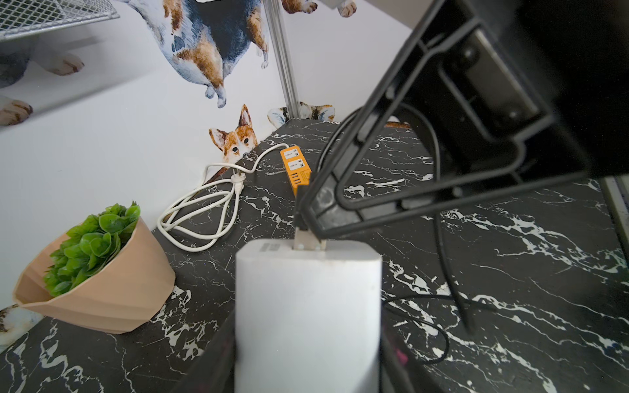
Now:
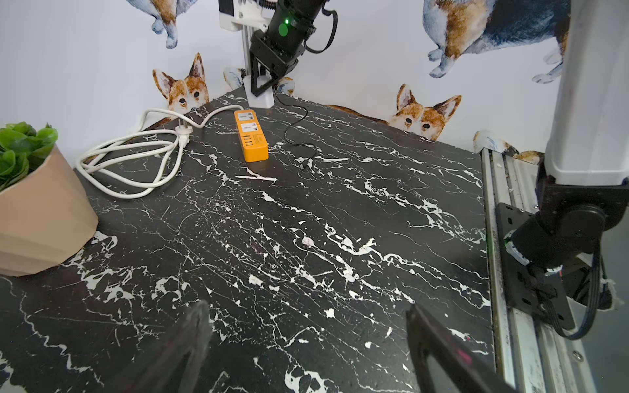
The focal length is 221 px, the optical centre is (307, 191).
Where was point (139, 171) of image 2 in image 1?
[204, 223]
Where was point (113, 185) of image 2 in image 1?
[186, 239]
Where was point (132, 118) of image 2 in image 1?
[196, 173]
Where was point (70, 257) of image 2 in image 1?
[156, 313]
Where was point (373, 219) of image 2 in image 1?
[449, 251]
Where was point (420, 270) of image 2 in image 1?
[529, 317]
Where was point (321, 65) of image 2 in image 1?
[360, 85]
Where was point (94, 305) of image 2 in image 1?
[176, 363]
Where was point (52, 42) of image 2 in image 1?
[135, 128]
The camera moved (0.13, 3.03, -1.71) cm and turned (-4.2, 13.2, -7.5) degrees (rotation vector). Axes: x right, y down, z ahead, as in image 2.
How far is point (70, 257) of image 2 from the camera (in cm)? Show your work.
In image 1: (156, 313)
Lens distortion: small, but non-square pixels can throw off triangulation
Depth by eye ≈ 29.3 cm
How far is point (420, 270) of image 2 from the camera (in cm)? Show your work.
In image 1: (529, 317)
Lens distortion: small, but non-square pixels can throw off triangulation
Depth by eye ≈ 31.7 cm
